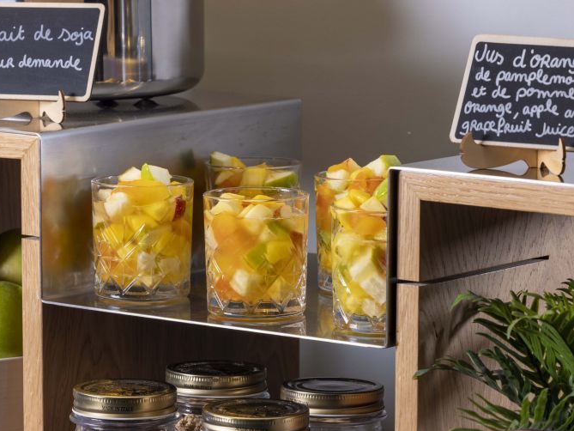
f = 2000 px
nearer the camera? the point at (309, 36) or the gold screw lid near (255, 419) Pretty sure it's the gold screw lid near (255, 419).
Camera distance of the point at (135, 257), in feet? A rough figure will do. I'd say 5 feet.
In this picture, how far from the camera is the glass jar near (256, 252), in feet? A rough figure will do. It's about 5 feet away.
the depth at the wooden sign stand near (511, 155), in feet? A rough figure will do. The camera is 4 feet from the wooden sign stand near (511, 155).
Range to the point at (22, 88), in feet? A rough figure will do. Approximately 5 feet.
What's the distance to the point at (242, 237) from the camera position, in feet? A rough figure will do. It's 5 feet away.
